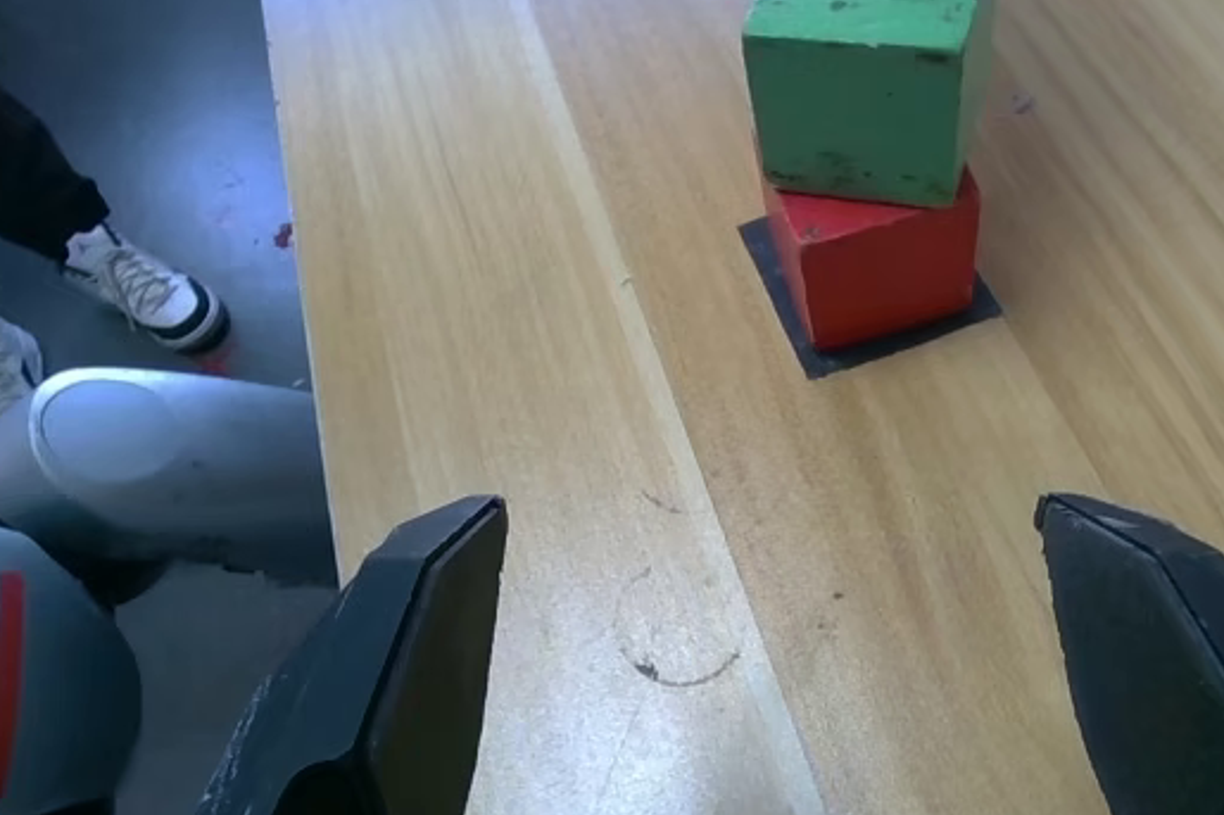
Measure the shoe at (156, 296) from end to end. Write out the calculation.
Real size: about 25.6 cm
Endpoints: (74, 238), (219, 341)
Size in pixels = sqrt((219 - 74)^2 + (341 - 238)^2) = 178 px
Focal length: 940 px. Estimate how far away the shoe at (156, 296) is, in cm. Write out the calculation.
Depth = focal length * real size / size in pixels = 940 * 25.6 / 178 = 135.2 cm
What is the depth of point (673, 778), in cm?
19.3
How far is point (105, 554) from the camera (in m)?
0.433
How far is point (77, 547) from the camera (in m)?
0.423
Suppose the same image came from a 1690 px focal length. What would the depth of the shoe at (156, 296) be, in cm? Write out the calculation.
Depth = focal length * real size / size in pixels = 1690 * 25.6 / 178 = 243.1 cm
